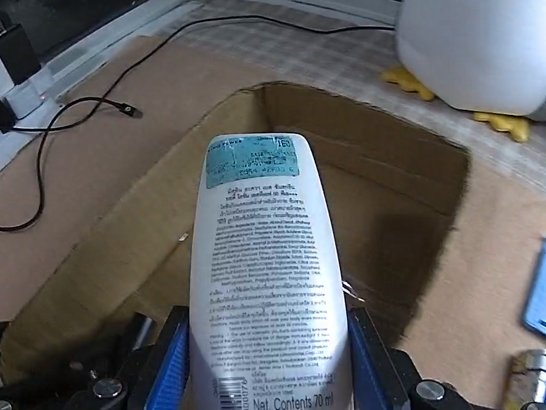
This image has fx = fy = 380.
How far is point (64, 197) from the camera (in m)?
0.309
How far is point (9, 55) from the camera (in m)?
0.328
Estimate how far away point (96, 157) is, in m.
0.334
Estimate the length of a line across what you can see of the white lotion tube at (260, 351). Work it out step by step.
Physical size ≈ 4.4 cm
Opposite edges: (190, 355), (349, 348)
Size in the image = √((349 - 190)² + (355 - 348)²) = 159 px
